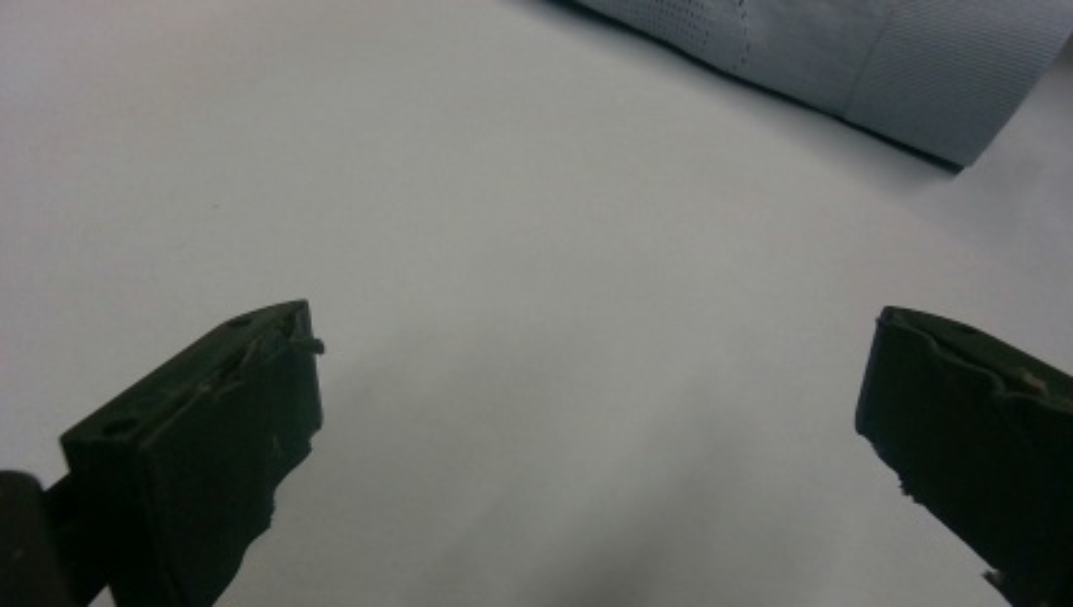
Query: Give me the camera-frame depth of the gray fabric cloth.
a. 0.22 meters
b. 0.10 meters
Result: a. 0.22 meters
